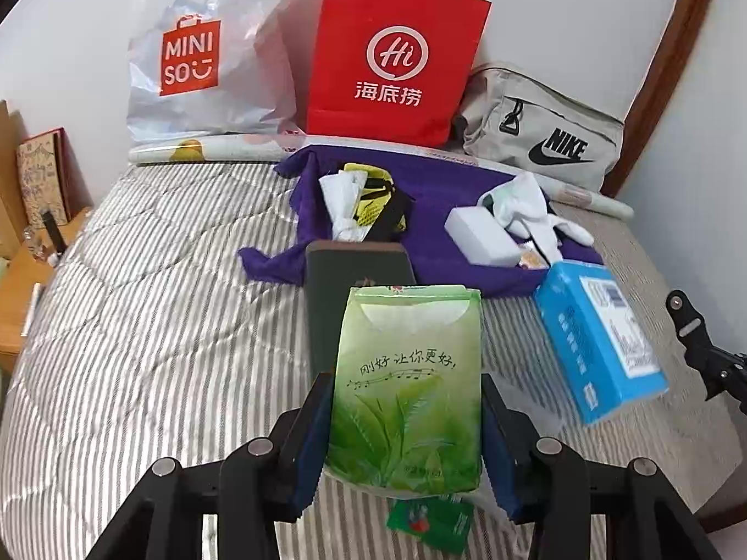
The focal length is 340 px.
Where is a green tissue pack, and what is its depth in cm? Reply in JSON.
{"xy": [407, 396], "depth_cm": 10.2}
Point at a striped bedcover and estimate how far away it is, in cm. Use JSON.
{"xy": [154, 351], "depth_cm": 21.0}
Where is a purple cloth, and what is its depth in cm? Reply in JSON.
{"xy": [441, 186], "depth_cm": 43.8}
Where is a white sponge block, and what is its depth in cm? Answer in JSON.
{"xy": [471, 228], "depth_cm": 34.5}
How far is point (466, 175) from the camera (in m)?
0.445
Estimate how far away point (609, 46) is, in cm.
46.7
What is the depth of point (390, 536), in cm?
17.7
